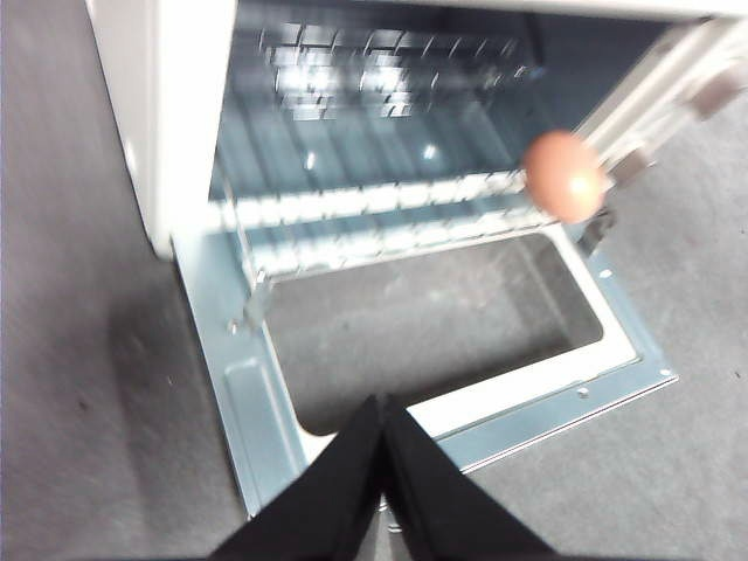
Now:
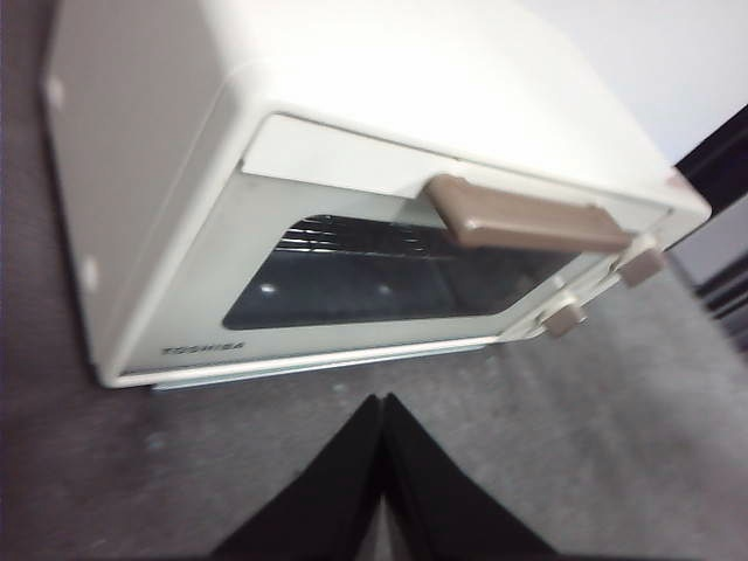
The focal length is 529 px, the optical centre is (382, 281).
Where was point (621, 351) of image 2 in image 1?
[721, 202]
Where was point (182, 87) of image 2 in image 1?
out of view
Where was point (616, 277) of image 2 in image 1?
[692, 111]
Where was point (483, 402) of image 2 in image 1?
[544, 261]
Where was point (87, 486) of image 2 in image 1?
[161, 338]
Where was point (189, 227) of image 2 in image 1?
[168, 87]
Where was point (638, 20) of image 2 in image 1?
out of view
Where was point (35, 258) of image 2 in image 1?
[97, 150]
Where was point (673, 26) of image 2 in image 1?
out of view
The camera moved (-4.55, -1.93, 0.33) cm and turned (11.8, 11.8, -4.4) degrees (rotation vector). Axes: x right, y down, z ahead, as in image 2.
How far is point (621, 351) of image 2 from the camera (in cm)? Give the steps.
Match in image 1: (721, 202)
Lens distortion: small
With the camera's turn undone = (721, 202) rotated by (-11.8, -11.8, 4.4) degrees = (583, 334)
Shift in x = 583 - 621 = -38 px
Pixels from centre = 583 - 382 = 201 px
Depth = (focal length * move right - pixels from centre * move ahead) / shift = (529 * (-4.55) - 201 * 0.33) / (-38) = (-2406.95 - 66.33) / (-38) = -2473.28 / (-38) = 65.1 cm
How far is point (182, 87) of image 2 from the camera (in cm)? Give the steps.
Match in image 1: out of view, so can't triangulate
Depth ~ 16.8 cm
